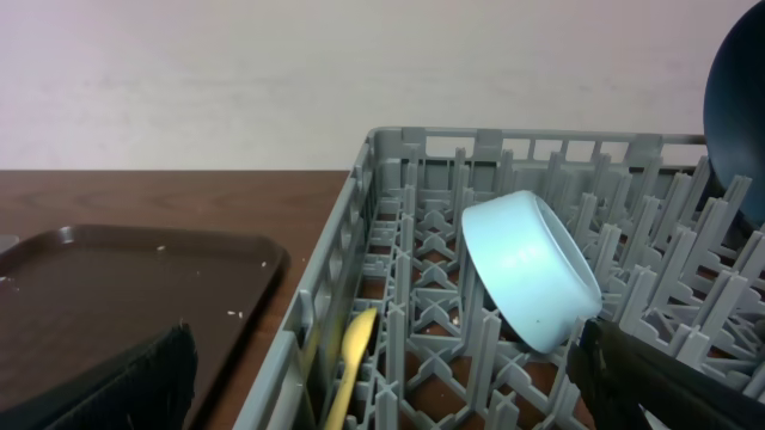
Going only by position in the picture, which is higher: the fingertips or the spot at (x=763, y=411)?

The fingertips are higher in the picture.

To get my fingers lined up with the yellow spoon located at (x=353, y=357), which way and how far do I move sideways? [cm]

About 1.9 centimeters to the left.

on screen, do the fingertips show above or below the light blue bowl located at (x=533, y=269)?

In the image, the fingertips are below the light blue bowl located at (x=533, y=269).

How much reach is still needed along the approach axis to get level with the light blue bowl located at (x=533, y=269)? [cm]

Roughly 13.1 centimeters.

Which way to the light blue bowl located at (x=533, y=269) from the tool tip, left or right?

Right.

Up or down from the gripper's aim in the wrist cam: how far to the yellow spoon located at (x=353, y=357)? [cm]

That's 13.3 centimeters down, gripper frame.

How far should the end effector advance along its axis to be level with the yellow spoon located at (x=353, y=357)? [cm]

That'd be 13.3 centimeters.

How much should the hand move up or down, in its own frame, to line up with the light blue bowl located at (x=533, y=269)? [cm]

Shift 5.9 centimeters down.

